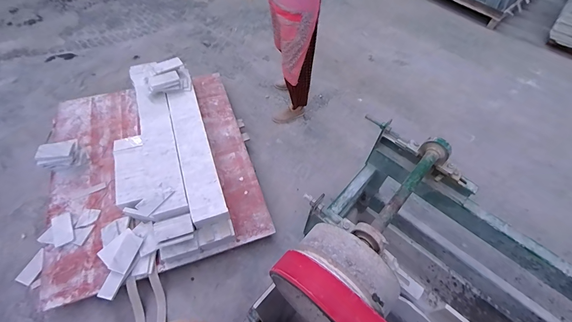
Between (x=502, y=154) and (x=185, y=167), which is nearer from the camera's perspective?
(x=185, y=167)

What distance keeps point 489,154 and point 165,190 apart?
1.875 meters

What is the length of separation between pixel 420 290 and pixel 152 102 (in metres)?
1.464

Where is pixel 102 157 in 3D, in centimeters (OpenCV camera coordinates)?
(-97.9, -1.9, 150.2)

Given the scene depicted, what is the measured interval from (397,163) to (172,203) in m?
0.957

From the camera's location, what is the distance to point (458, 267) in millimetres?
1247

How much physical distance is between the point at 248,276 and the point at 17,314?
0.965m

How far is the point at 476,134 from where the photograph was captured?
179.8cm

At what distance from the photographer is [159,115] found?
1.475 m

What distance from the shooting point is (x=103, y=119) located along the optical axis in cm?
164.9

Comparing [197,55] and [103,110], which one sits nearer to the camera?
[103,110]

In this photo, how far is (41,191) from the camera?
1480 millimetres

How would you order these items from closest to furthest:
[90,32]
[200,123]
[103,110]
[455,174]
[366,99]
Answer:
[455,174] < [200,123] < [103,110] < [366,99] < [90,32]

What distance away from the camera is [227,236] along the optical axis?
1.244m

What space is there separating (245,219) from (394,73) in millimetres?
1627

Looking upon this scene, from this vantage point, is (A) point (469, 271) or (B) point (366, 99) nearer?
(A) point (469, 271)

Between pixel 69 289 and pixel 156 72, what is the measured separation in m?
1.120

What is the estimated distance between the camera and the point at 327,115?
1.904 metres

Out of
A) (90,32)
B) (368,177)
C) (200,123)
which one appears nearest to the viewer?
(368,177)

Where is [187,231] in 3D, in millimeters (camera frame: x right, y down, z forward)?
(-414, 293, 1178)

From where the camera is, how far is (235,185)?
146.4cm

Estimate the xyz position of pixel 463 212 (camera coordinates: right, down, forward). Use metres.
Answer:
(0.651, 0.188, 1.030)

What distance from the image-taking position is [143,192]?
132.0 cm
